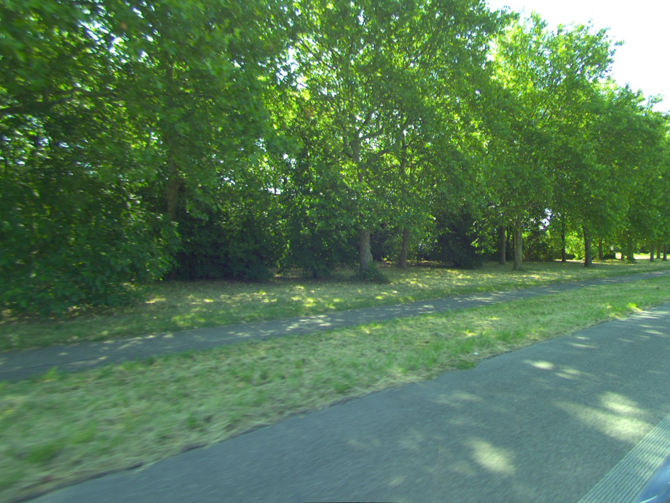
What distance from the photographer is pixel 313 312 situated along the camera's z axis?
1111cm

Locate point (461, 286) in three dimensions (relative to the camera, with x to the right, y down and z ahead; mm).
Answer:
(5459, 1431, 17749)

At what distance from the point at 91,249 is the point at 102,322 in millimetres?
1833

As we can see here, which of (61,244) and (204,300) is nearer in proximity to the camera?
(61,244)

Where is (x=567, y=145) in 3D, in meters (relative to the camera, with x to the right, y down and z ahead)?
(13.52, -5.94, 23.57)

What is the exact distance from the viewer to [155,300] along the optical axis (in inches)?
514

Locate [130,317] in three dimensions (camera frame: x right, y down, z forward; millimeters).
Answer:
(-4878, 1511, 10155)

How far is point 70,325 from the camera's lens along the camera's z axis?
9.26 meters

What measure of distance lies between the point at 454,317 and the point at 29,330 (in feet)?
29.6

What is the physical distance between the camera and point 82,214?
1041 centimetres

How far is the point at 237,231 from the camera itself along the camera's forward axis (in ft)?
60.2

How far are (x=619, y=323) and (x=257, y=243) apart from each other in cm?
1342

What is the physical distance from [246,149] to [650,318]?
9382 millimetres

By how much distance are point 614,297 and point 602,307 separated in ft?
11.7

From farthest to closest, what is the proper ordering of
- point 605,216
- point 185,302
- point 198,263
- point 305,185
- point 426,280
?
1. point 605,216
2. point 305,185
3. point 426,280
4. point 198,263
5. point 185,302

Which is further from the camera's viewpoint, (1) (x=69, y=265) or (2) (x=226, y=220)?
(2) (x=226, y=220)

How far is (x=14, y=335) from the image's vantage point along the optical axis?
835 centimetres

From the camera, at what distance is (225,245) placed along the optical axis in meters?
17.5

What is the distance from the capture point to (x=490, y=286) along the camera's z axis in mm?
17755

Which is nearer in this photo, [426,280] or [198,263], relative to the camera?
[198,263]

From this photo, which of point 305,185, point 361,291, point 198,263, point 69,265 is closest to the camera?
point 69,265

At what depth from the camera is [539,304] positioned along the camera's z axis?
11562 millimetres

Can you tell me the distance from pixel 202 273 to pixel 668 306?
52.9ft
